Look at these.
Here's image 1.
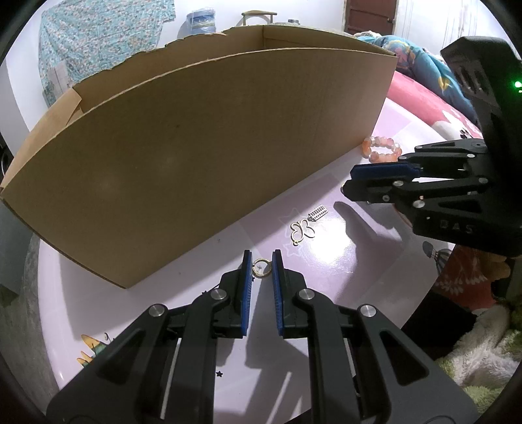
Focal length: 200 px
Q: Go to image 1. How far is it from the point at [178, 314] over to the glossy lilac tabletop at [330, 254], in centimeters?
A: about 10.4 centimetres
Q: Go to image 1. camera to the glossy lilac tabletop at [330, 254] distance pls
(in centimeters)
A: about 13.2 centimetres
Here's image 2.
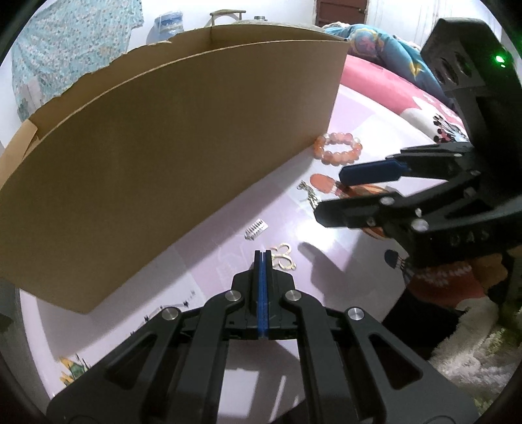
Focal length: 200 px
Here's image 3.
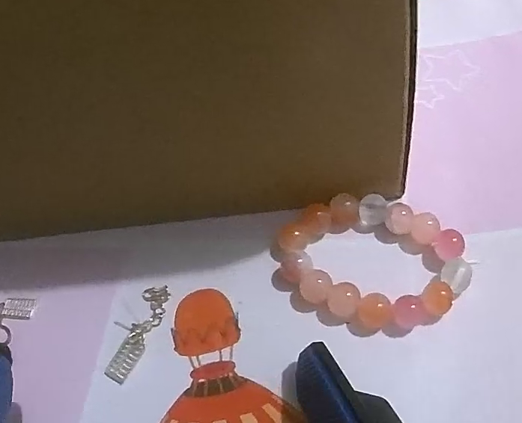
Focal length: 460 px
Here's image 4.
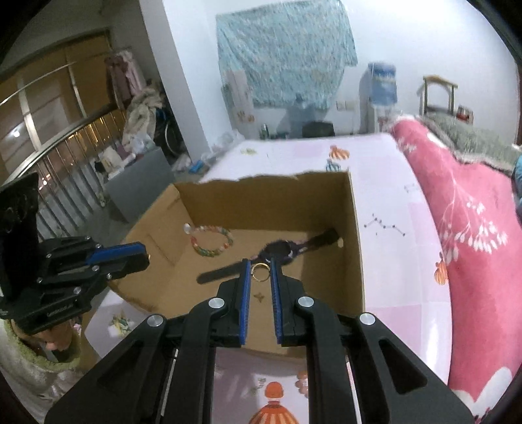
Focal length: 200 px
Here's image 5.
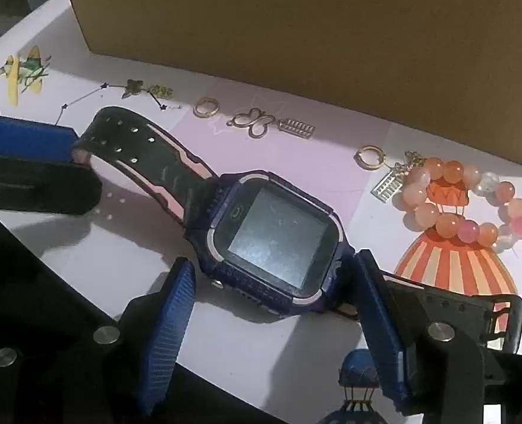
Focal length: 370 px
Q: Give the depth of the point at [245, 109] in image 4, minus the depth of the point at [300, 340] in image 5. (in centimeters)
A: 164.4 centimetres
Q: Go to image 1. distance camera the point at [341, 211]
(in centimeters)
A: about 15.3 centimetres
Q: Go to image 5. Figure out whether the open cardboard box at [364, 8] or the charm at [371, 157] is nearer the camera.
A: the open cardboard box
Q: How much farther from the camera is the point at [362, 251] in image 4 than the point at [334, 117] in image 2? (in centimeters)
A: 4.6 centimetres
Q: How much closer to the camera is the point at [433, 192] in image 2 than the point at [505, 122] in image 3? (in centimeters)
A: 8.5 centimetres
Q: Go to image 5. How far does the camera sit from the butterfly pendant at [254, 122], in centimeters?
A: about 17.1 centimetres
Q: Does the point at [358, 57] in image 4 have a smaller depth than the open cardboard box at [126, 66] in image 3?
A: no
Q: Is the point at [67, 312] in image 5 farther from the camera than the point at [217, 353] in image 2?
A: yes
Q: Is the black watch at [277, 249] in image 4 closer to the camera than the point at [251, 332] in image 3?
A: no
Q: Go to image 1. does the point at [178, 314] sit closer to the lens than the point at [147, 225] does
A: yes
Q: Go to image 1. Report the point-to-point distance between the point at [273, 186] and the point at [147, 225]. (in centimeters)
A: about 8.9 centimetres
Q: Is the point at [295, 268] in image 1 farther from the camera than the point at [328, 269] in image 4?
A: no
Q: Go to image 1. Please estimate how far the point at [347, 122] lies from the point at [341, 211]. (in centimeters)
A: about 7.4 centimetres
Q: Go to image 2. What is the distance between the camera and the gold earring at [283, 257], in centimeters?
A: about 13.2 centimetres
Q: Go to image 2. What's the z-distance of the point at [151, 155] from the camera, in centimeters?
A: about 7.6 centimetres
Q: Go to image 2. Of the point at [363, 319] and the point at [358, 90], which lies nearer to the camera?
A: the point at [363, 319]
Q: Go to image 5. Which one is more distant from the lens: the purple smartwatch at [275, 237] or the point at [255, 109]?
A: the point at [255, 109]
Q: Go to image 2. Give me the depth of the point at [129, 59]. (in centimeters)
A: about 15.9 centimetres
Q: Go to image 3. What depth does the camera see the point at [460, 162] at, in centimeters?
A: about 15.3 centimetres
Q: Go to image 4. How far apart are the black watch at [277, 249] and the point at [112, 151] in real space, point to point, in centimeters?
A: about 199.5 centimetres
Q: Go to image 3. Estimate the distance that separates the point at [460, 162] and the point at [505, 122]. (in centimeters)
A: about 2.8 centimetres
